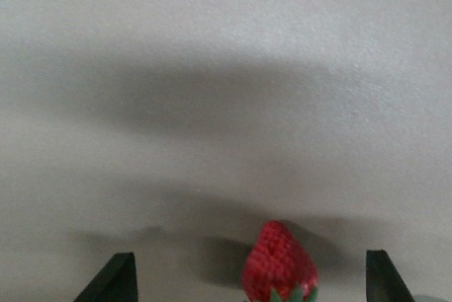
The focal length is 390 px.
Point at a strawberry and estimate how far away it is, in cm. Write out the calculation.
Location: (280, 273)
Endpoints: (244, 268), (315, 268)
Apparent size = 315 - 244 = 71 px
Actual size ≈ 2.9 cm
Depth = focal length × actual size / apparent size = 390 × 2.9 / 71 = 15.9 cm
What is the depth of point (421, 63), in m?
0.163
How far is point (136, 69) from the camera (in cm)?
15.9
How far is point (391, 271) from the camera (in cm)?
12.9
